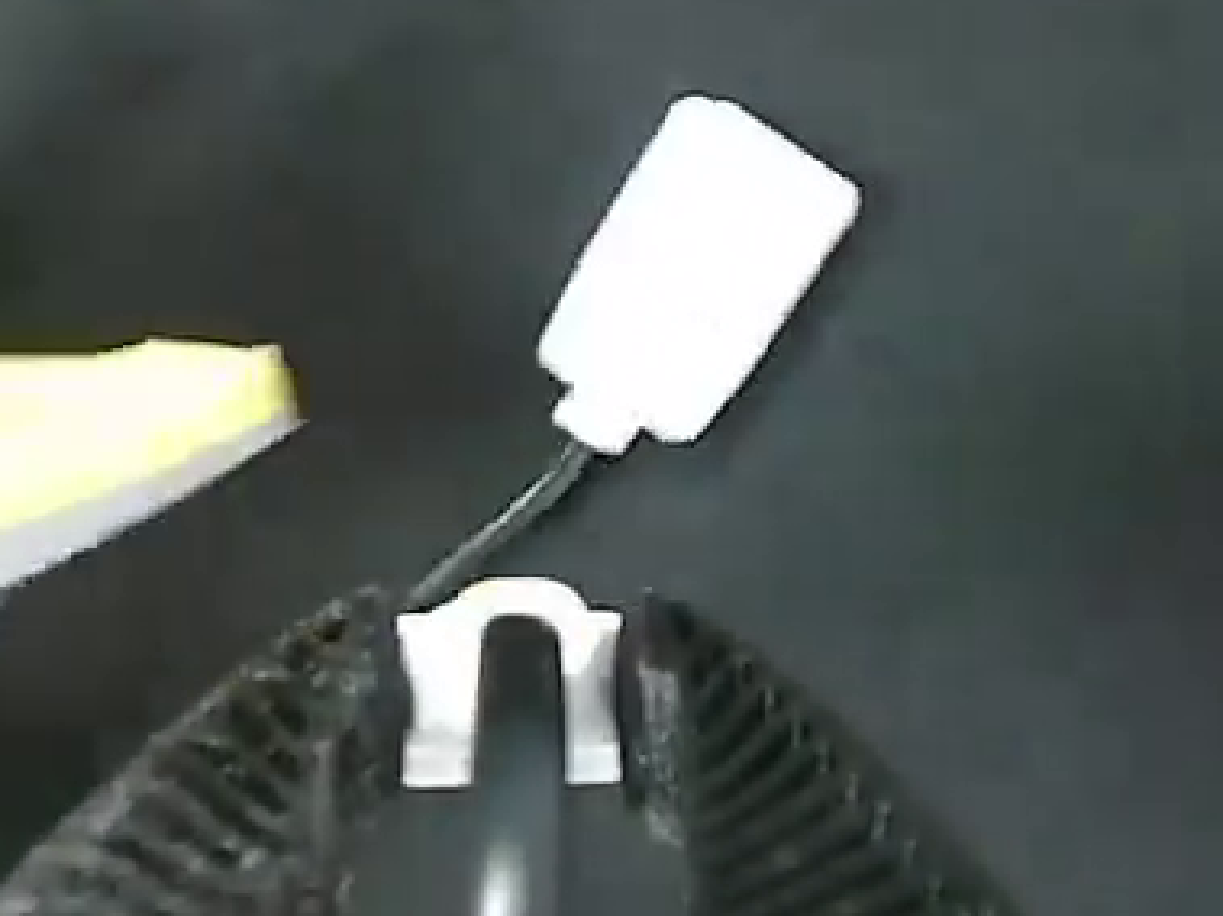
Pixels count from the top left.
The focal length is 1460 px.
Question: I'd like to know the width of the white plug located at column 724, row 220. (Unit: cm)
Answer: Just about 3.2 cm.

Question: Give me the longest visible dimension of the white plug located at column 724, row 220. (Unit: cm)
Answer: Around 5.8 cm long.

Question: Distance of the white plug located at column 724, row 220 from the lens, in cm?
Answer: Roughly 22.7 cm.

